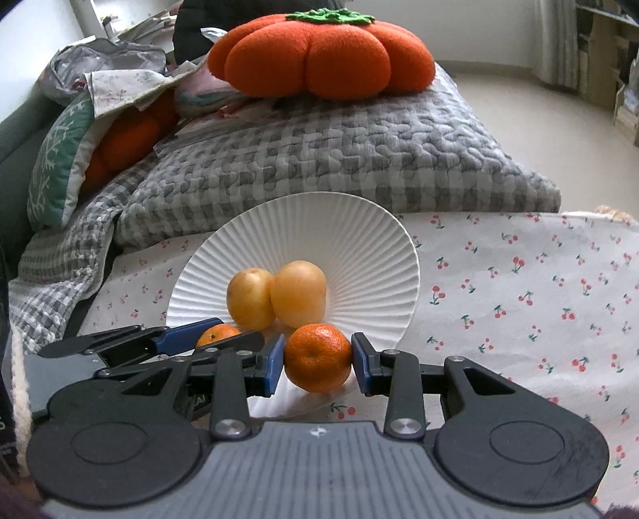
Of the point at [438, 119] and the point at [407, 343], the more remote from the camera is the point at [438, 119].
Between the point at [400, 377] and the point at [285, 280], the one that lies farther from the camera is the point at [285, 280].
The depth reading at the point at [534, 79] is 1.370m.
